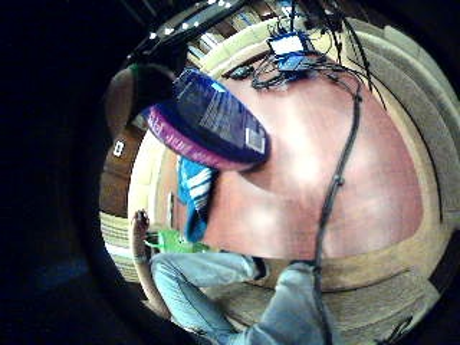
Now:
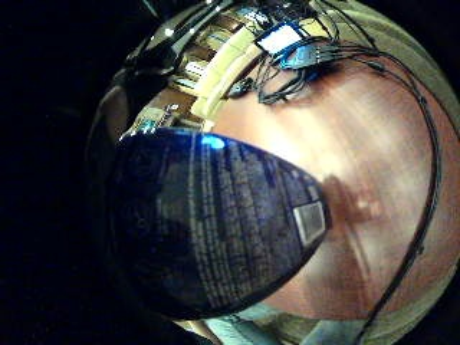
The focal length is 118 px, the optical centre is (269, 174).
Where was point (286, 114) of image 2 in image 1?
[265, 98]
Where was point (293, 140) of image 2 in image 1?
[264, 113]
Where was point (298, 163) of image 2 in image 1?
[262, 125]
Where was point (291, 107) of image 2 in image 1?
[270, 94]
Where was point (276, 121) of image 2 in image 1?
[258, 101]
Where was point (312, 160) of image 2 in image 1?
[271, 124]
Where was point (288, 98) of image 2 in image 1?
[270, 88]
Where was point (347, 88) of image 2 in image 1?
[311, 89]
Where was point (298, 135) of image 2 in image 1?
[268, 111]
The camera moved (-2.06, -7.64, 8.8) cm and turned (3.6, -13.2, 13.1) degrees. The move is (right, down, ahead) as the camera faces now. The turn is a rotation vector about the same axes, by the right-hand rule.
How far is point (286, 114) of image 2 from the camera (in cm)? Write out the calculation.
Match in image 1: (265, 98)
Lens distortion: too large to triangulate
Depth ~ 19.9 cm
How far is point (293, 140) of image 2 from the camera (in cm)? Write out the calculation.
Match in image 1: (264, 113)
Lens distortion: too large to triangulate
Depth ~ 17.6 cm
